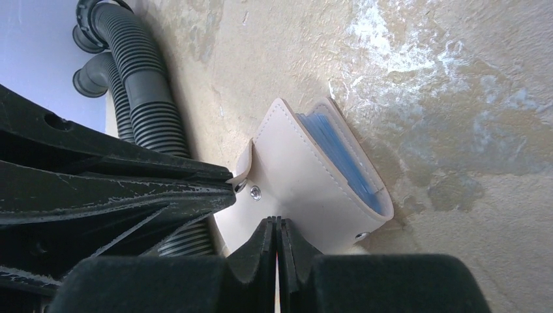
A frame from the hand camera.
* **depth margin the surface at (211, 162) over the surface at (283, 19):** 8.0 cm
* **depth margin the surface at (141, 36) over the surface at (470, 228):** 19.9 cm
* **depth margin the metal snap stud located at (254, 192) over the light-blue credit cards located at (342, 157):** 2.5 cm
* **depth margin the surface at (208, 239) over the surface at (535, 209):** 15.9 cm
* **3D distance between the light-blue credit cards located at (342, 157) and the surface at (468, 80):** 5.9 cm
* **depth at the surface at (468, 80):** 10.5 cm
* **distance between the metal snap stud located at (254, 192) and the surface at (208, 239):** 11.6 cm
